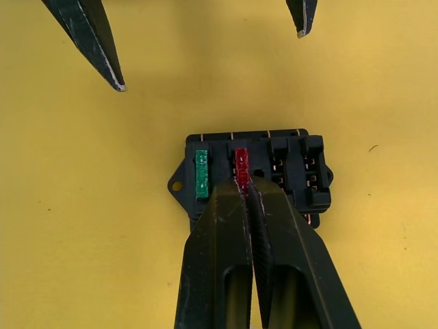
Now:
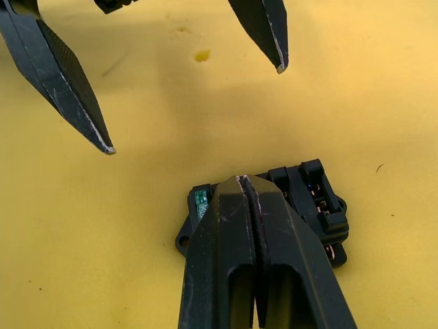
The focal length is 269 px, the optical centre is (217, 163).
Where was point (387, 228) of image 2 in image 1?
[361, 205]
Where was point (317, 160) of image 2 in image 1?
[320, 136]
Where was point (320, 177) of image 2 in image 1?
[318, 154]
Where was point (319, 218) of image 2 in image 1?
[307, 192]
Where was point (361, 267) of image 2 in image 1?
[329, 234]
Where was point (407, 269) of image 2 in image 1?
[367, 242]
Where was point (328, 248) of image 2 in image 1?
[306, 216]
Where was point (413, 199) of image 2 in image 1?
[393, 182]
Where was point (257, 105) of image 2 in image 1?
[271, 56]
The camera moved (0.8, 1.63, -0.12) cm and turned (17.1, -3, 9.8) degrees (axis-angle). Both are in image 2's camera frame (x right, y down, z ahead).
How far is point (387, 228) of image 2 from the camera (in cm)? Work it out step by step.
In image 1: (361, 205)
Lens distortion: small
With the camera's turn undone = (361, 205) rotated by (-17.1, 3, -9.8) degrees = (406, 266)
Disparity in y = 266 - 228 = 38 px
Pixels from centre = 266 - 163 = 103 px
Depth = (focal length * move down - pixels from centre * move ahead) / disparity = (269 * 1.63 - 103 * (-0.12)) / 38 = (438.47 - (-12.36)) / 38 = 450.83 / 38 = 11.9 cm
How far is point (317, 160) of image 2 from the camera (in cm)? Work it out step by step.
In image 1: (320, 136)
Lens distortion: small
With the camera's turn undone = (320, 136) rotated by (-17.1, 3, -9.8) degrees = (338, 198)
Disparity in y = 198 - 160 = 38 px
Pixels from centre = 198 - 163 = 35 px
Depth = (focal length * move down - pixels from centre * move ahead) / disparity = (269 * 1.63 - 35 * (-0.12)) / 38 = (438.47 - (-4.2)) / 38 = 442.67 / 38 = 11.6 cm
